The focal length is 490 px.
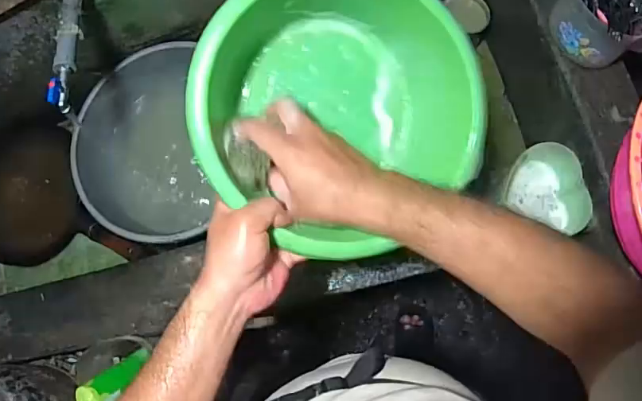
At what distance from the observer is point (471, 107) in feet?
1.531

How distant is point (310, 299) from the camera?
1.462 m

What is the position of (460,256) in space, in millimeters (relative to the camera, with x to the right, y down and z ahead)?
(108, 42, 368)

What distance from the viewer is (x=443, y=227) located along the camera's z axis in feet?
1.225

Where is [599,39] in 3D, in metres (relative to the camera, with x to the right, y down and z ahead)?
(0.417, -0.247, 0.618)

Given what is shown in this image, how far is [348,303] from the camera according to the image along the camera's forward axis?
1485 millimetres

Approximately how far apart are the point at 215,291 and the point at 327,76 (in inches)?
10.25

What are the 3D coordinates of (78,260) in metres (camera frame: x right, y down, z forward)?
(-0.549, 0.128, 1.010)

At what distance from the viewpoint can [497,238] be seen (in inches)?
13.84

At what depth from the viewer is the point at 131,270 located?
2.570 ft

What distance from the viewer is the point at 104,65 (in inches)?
34.20

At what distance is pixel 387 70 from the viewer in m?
0.535

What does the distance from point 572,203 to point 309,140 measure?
0.489 m

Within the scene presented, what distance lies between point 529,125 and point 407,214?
66.5 centimetres

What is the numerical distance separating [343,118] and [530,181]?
0.367m

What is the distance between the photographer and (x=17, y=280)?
0.989 m
